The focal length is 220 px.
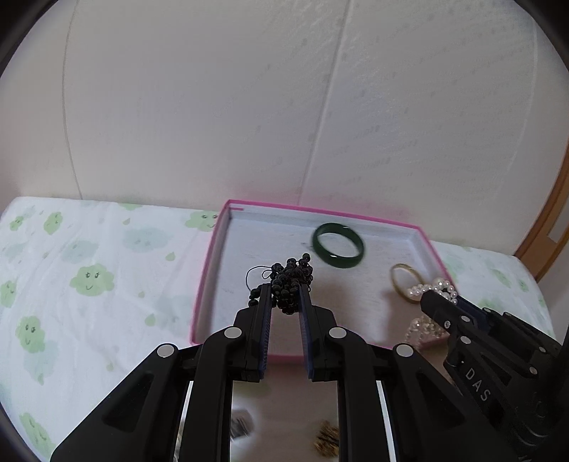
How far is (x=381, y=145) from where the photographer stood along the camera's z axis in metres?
0.242

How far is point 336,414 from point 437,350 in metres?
0.141

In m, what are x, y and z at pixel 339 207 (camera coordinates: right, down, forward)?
(0.080, -0.044, 0.305)

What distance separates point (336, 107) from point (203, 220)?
0.706ft

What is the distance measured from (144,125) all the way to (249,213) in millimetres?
187

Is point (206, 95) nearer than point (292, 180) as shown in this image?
Yes

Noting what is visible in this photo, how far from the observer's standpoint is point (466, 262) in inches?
12.30

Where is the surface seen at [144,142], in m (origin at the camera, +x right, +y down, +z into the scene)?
(-0.182, -0.124, 0.224)

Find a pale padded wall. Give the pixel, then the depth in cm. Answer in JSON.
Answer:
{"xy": [213, 107], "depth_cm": 20.8}

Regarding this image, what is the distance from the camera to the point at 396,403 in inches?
1.86

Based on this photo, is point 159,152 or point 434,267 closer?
point 159,152

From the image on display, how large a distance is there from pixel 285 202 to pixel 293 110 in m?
0.124

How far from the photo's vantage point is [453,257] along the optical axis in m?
0.315

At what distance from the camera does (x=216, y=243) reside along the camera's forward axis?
0.727 ft

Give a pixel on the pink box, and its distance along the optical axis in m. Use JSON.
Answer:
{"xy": [213, 249], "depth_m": 0.212}

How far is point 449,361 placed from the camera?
6.3 cm

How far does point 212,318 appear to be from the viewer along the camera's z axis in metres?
0.178

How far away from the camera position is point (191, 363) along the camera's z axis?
0.212 feet

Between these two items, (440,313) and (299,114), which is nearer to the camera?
(440,313)
